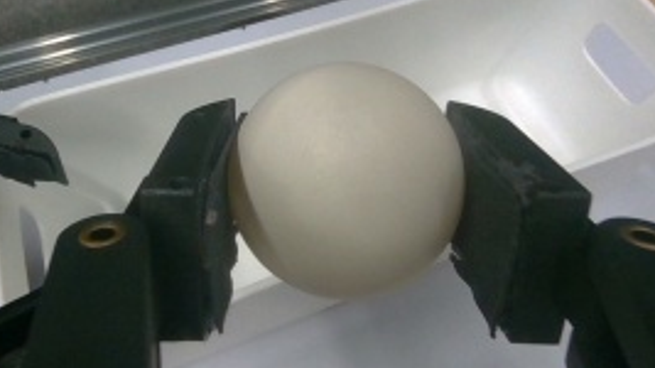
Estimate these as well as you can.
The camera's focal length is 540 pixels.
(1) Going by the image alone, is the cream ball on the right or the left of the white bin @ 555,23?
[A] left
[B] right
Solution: [A] left
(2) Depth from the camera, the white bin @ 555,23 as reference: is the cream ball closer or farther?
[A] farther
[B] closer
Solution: [B] closer
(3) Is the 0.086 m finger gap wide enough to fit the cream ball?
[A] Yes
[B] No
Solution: [A] Yes
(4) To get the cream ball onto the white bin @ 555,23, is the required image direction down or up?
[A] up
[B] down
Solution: [A] up
